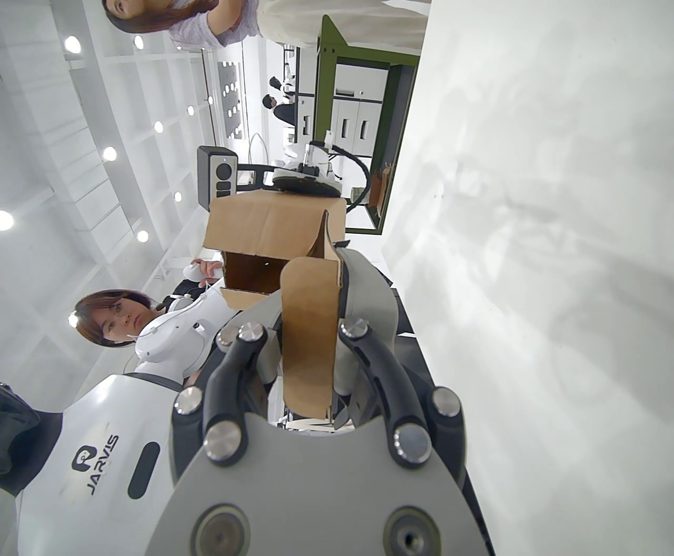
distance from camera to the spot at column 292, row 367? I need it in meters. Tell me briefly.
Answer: 0.101 m, roughly.
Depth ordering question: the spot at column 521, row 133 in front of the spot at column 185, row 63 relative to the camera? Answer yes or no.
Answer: Yes.
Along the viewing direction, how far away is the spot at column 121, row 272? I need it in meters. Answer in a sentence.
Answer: It's about 4.284 m away.
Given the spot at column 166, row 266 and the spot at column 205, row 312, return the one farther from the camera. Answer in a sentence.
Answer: My answer is the spot at column 166, row 266.
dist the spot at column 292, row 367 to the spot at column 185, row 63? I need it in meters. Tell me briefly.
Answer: Close to 7.615 m.
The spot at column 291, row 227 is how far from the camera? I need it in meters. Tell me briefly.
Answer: About 0.163 m.
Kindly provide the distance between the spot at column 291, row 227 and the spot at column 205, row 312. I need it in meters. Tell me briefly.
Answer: Just about 0.494 m.
